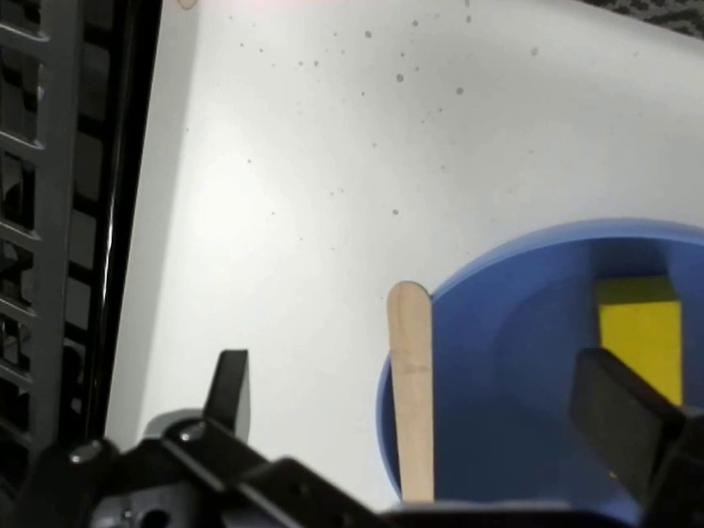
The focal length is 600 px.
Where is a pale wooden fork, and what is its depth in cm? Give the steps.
Pixel: (409, 320)
Opposite edges: (393, 393), (433, 391)
Size in pixels = √((433 − 393)² + (393 − 391)²) = 40 px
Actual size ≈ 1.5 cm
Depth = focal length × actual size ÷ size in pixels = 600 × 1.5 ÷ 40 = 22.5 cm
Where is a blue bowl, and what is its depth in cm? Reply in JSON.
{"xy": [509, 361], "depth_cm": 28.9}
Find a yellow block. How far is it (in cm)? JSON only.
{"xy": [645, 341], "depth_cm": 23.6}
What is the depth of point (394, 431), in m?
0.256
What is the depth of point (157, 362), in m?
0.382
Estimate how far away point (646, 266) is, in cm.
24.9
